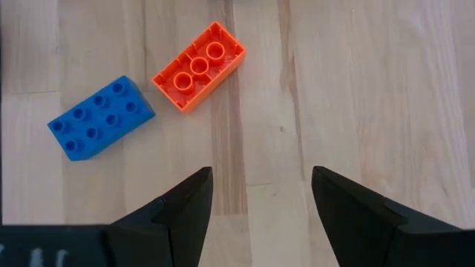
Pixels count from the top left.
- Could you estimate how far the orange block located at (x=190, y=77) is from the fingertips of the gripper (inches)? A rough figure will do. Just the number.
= 4
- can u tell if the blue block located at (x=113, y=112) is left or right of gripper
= left
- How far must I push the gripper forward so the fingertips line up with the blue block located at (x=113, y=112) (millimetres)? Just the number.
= 66
